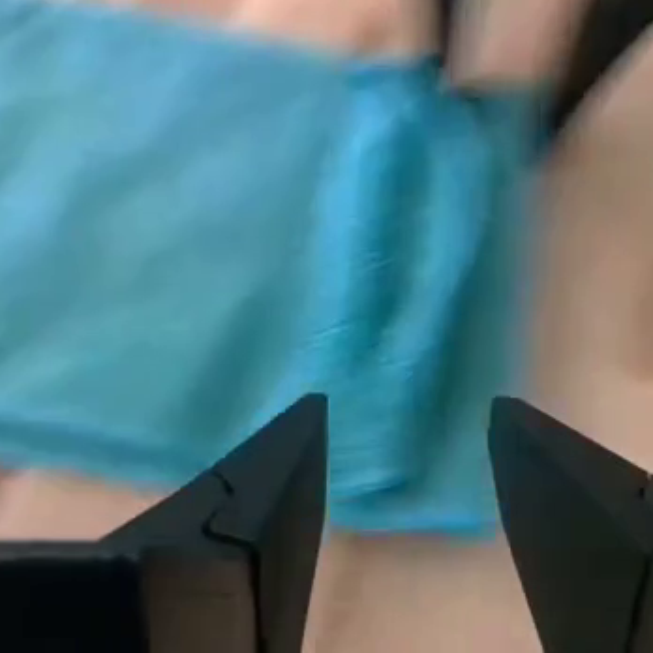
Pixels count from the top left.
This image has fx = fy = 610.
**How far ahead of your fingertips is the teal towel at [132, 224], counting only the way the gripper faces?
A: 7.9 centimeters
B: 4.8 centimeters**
A

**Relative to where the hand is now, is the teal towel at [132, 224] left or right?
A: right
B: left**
B

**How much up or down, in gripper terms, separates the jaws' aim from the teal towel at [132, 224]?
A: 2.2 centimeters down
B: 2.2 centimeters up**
B

